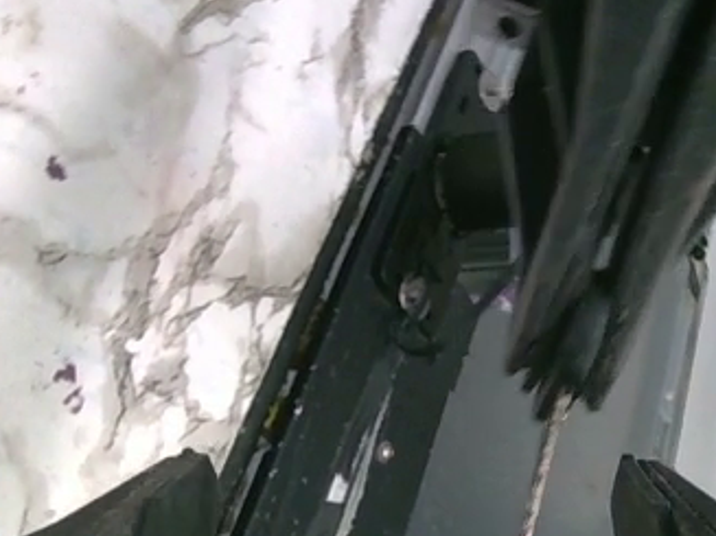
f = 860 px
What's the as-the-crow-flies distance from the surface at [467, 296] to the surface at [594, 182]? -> 45 cm
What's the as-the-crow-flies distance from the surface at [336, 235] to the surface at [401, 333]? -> 8 cm
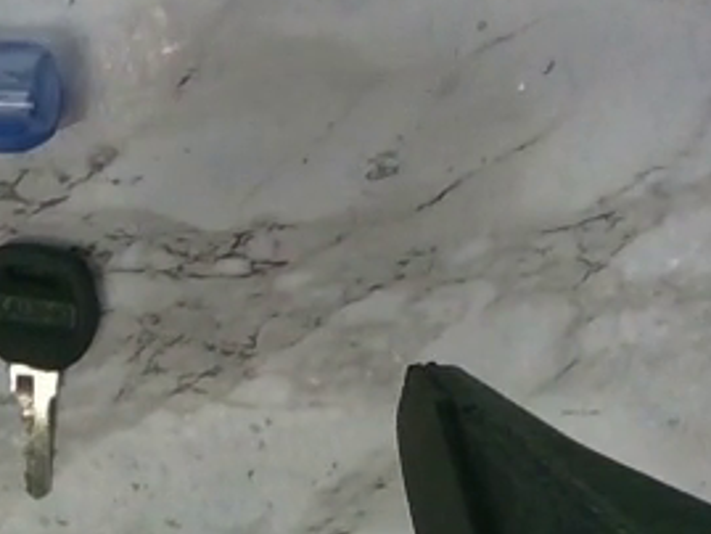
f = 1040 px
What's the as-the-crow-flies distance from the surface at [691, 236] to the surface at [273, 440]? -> 9 cm
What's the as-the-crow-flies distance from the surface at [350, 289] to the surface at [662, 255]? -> 6 cm
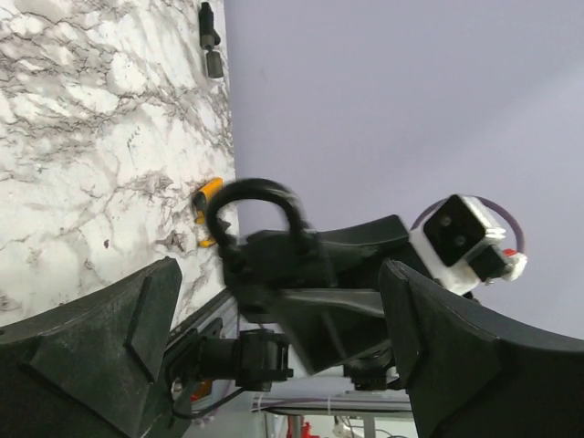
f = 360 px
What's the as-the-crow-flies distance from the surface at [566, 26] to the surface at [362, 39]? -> 40 cm
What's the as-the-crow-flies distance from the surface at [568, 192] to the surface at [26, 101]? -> 90 cm
